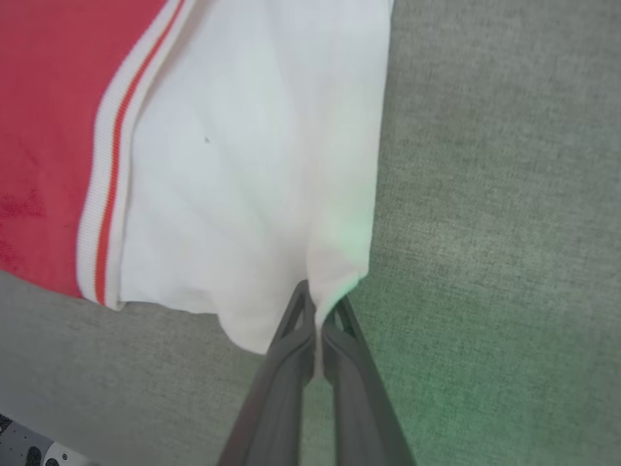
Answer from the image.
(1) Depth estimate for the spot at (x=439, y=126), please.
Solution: Around 10.9 cm.
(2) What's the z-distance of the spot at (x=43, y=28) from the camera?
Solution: It's roughly 12.8 cm from the lens.
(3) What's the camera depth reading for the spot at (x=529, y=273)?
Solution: Close to 10.2 cm.
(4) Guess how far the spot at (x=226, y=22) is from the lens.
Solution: About 11.3 cm from the camera.
